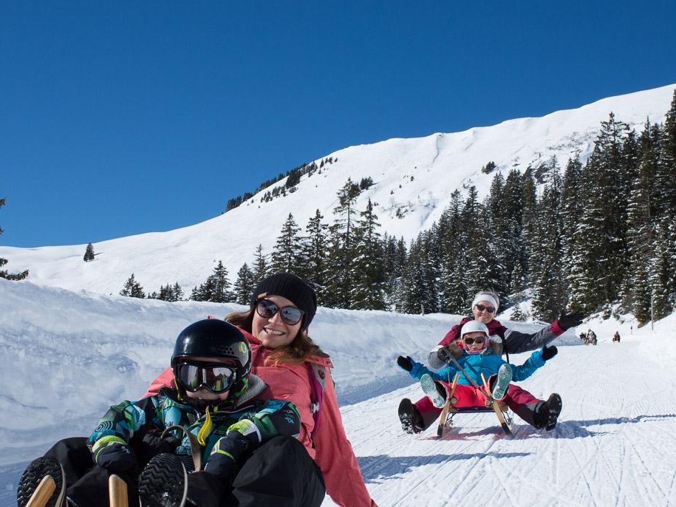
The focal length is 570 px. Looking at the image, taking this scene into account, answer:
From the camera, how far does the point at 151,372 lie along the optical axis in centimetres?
755

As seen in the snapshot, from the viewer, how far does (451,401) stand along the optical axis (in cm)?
628

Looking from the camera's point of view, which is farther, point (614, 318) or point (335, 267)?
point (614, 318)

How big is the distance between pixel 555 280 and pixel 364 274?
26.7 metres

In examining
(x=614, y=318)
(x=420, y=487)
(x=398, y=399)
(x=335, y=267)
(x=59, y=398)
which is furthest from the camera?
(x=614, y=318)

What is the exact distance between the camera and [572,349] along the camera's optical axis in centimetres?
2126

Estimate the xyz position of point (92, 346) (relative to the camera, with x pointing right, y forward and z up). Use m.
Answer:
(-3.22, 7.29, -1.23)

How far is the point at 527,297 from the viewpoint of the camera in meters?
66.2

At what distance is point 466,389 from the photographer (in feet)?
20.7

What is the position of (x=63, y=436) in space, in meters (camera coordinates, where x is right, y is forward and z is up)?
(-2.89, 5.78, -1.93)

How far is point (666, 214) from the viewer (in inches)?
1721

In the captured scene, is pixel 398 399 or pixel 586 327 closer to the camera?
pixel 398 399

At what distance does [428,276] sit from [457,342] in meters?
59.4

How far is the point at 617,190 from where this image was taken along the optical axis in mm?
56006

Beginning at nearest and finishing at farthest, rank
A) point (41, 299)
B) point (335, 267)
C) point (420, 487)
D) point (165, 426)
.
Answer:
point (165, 426) < point (420, 487) < point (41, 299) < point (335, 267)

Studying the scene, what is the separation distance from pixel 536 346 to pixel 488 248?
5561 cm

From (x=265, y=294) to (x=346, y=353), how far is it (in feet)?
33.0

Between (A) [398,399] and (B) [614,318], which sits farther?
(B) [614,318]

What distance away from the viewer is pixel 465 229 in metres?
79.8

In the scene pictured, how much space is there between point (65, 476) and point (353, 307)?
36.0 meters

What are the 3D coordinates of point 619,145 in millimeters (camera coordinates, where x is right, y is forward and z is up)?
(30374, 63369, 11439)

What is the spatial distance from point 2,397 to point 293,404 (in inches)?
183

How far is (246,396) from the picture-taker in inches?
93.9
